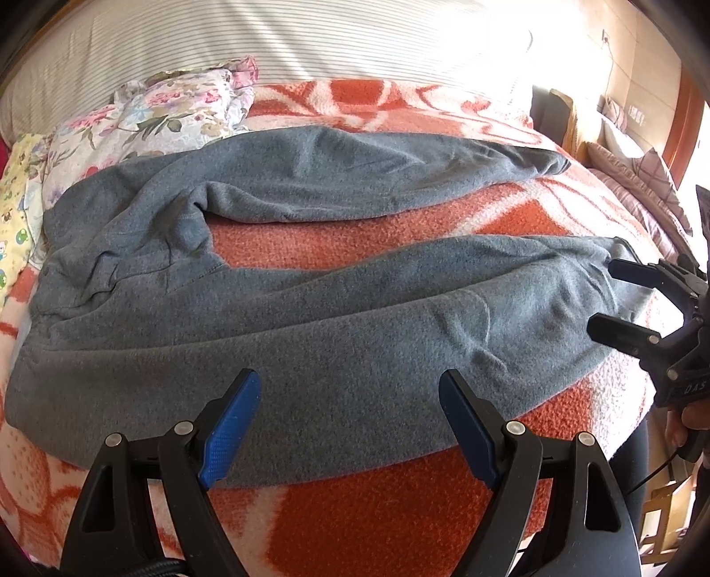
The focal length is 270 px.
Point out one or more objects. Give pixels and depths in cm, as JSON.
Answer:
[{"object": "pants", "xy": [337, 337], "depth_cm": 16.3}, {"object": "blanket", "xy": [364, 523], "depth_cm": 12.5}]

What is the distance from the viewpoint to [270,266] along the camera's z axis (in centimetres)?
23.0

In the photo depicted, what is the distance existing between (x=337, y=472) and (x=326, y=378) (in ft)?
0.196

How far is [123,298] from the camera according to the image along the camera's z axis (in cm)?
18.1

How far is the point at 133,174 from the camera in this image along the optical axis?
24.7cm

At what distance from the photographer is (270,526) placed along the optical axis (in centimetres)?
12.0

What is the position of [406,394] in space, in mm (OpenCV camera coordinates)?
(34, 58, 156)

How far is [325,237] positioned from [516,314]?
0.180m

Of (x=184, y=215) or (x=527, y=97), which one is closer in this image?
(x=184, y=215)

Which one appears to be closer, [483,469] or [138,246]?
[483,469]

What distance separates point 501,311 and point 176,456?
0.656ft

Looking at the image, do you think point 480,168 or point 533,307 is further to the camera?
point 480,168

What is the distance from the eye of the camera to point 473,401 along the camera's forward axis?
3.33 inches

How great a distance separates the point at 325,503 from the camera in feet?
0.437

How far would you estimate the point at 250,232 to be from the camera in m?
0.248

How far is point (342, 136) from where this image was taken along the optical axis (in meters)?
0.291

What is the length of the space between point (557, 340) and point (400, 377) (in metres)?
0.139

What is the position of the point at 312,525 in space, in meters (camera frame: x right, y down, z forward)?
(-0.024, 0.139, 0.123)
